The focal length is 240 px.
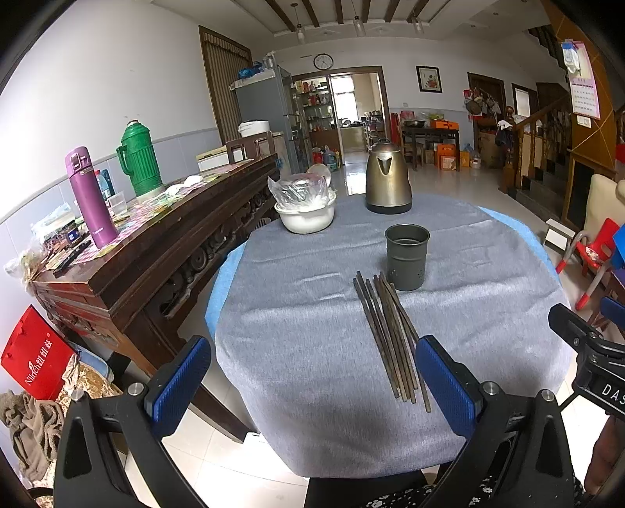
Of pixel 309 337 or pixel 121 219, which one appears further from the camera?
pixel 121 219

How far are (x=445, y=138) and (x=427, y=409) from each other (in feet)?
14.87

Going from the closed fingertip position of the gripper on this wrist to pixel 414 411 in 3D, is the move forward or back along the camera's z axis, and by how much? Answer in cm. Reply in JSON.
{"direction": "forward", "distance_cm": 10.3}

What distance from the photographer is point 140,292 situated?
35.1cm

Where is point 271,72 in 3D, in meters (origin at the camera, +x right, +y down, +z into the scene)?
(-0.496, -2.394, 2.167)

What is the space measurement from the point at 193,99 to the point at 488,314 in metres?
2.61

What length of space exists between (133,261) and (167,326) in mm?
155

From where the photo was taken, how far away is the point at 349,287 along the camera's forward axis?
45.1 cm

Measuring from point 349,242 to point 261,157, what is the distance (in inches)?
24.64

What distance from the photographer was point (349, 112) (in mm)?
4127

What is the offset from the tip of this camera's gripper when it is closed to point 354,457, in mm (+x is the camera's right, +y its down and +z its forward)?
(48, 179, 76)

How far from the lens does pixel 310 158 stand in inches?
146.57

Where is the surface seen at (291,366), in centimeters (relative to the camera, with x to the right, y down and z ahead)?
(-2.9, 14.1, 32.6)

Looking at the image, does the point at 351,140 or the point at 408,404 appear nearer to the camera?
the point at 408,404

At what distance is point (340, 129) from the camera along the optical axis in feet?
13.72

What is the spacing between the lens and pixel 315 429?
243 millimetres

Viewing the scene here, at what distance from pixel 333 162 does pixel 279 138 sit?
6.456 feet

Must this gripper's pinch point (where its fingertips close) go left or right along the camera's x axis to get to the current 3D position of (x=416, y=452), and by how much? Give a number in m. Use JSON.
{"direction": "right", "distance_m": 0.117}

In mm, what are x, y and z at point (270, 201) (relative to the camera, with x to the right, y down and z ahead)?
(-178, -289, 1000)

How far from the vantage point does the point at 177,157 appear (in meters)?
1.59

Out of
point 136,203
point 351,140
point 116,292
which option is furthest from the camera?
point 351,140

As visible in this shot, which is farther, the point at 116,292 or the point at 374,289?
the point at 374,289

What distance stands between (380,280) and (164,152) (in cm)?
185.9

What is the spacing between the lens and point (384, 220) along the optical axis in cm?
67.0

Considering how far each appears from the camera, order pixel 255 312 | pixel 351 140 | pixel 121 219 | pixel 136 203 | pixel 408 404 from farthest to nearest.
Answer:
1. pixel 351 140
2. pixel 136 203
3. pixel 121 219
4. pixel 255 312
5. pixel 408 404

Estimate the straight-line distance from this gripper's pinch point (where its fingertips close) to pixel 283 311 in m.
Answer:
0.30

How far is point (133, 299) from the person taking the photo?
33.3cm
